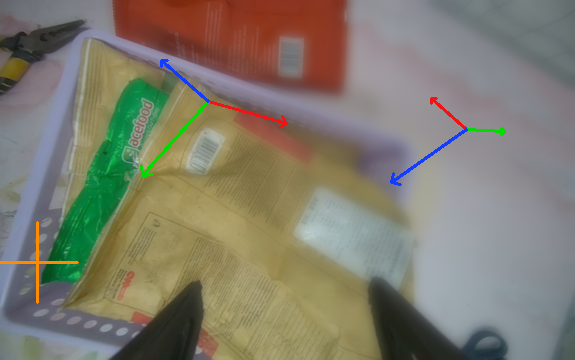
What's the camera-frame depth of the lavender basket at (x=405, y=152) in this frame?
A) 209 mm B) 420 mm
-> A
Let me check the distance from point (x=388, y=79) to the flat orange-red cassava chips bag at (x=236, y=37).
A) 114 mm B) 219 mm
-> B
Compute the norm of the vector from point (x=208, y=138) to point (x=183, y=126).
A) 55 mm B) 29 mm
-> B
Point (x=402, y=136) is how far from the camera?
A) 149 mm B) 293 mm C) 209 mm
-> B
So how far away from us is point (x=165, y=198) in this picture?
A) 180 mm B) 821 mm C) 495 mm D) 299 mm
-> A
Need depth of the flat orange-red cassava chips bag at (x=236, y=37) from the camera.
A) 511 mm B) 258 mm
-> B
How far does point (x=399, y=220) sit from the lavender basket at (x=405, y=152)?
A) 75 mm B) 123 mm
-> A
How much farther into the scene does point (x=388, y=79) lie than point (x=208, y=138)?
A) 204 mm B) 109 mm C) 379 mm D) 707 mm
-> B
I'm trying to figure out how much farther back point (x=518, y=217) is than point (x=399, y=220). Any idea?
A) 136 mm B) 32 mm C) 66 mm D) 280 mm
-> A
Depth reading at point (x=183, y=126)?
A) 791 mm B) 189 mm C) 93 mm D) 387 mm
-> B
